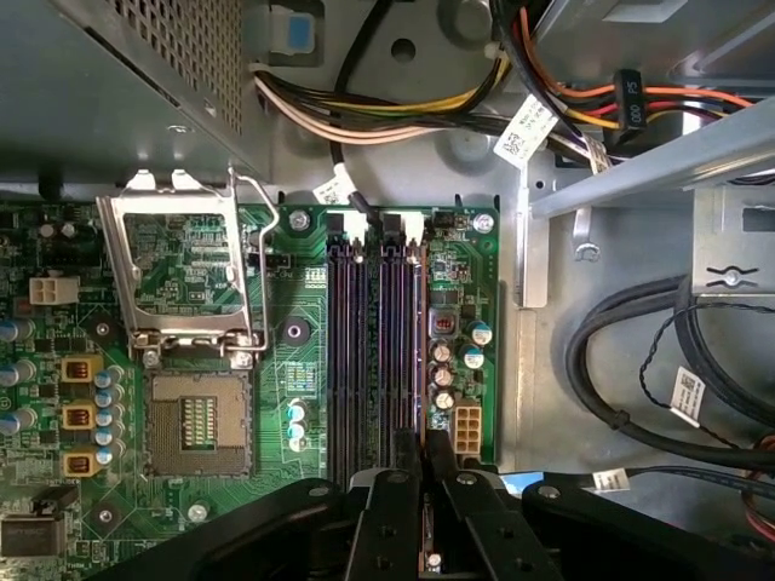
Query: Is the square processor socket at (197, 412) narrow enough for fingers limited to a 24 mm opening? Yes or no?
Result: No.
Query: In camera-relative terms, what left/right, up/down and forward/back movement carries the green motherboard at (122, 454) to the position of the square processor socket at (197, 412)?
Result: Right 30 mm, up 17 mm and back 0 mm.
